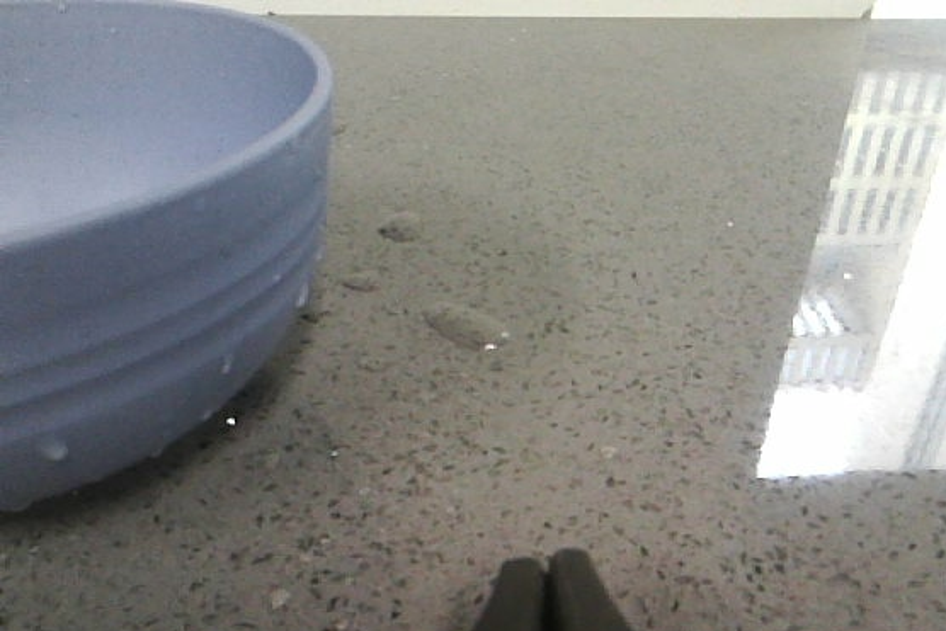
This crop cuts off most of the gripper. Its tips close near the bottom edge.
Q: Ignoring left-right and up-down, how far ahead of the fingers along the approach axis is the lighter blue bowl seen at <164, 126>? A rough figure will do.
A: 12 centimetres
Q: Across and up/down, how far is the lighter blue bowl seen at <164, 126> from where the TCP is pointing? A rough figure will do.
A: 9 centimetres left, 6 centimetres up
